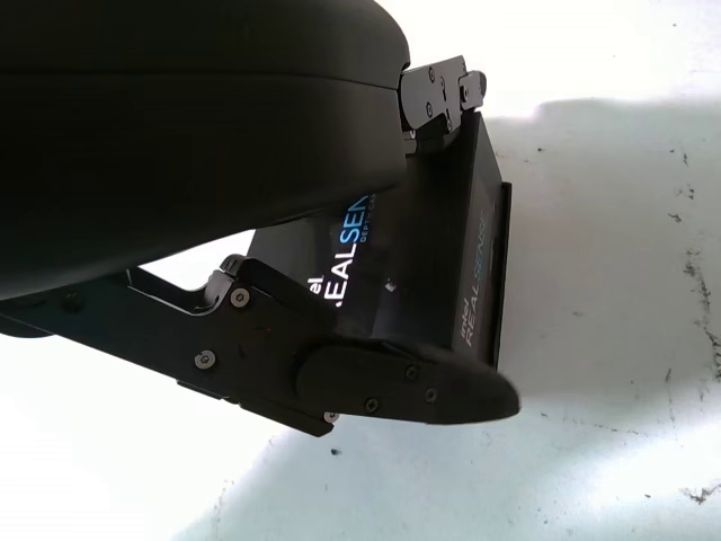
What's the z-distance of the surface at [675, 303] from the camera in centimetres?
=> 22.3 cm.
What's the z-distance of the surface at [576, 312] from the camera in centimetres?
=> 22.4 cm.
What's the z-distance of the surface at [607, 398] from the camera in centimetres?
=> 20.7 cm.
